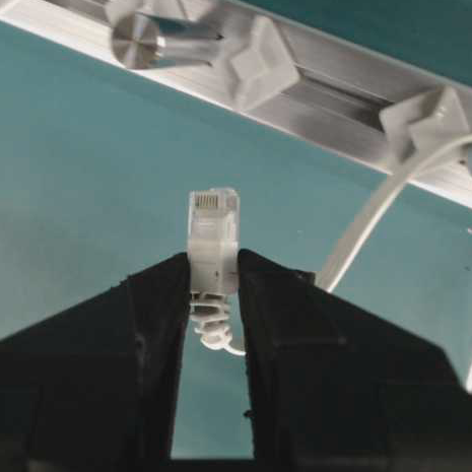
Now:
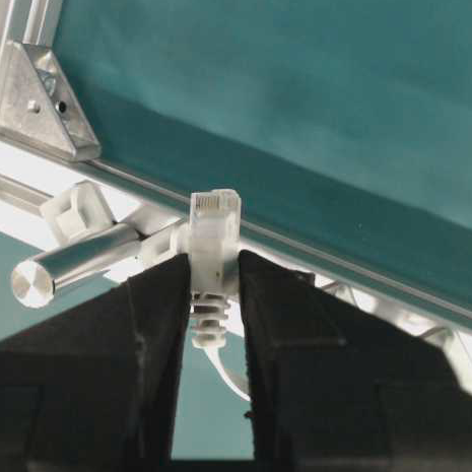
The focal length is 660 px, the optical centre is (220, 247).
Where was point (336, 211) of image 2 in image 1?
out of view
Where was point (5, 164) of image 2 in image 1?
out of view
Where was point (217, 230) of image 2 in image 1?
moved
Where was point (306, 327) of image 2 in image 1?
on the gripper
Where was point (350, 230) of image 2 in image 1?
out of view
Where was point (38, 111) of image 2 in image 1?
out of view
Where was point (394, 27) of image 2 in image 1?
out of view
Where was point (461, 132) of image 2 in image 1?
out of view
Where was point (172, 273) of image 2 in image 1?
on the gripper
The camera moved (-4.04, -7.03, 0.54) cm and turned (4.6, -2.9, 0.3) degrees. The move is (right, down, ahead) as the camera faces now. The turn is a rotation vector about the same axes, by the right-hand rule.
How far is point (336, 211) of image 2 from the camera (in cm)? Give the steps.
Match in image 1: out of view, so can't triangulate
Depth by eye ≈ 21.4 cm
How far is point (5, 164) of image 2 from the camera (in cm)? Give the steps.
Match in image 1: out of view, so can't triangulate
Depth by eye ≈ 21.3 cm
